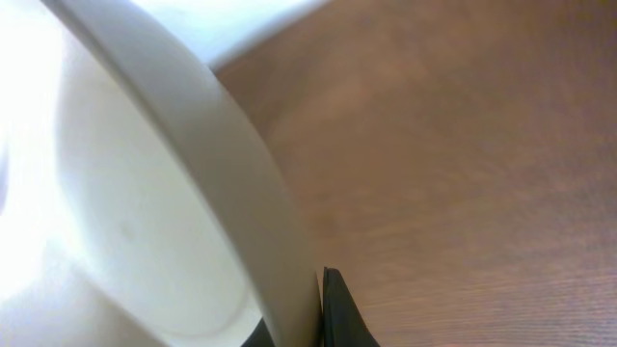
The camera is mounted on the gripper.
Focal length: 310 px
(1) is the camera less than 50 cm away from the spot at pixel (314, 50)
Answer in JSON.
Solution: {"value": true}
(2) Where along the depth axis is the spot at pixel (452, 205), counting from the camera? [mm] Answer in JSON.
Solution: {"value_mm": 290}
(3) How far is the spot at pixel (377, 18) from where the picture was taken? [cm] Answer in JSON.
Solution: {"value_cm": 34.5}
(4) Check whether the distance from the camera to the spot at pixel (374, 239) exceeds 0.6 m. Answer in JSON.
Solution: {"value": false}
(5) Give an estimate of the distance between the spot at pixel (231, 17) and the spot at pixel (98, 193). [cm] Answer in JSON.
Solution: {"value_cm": 32.6}
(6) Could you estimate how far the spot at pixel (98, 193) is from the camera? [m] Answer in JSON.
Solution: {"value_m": 0.118}
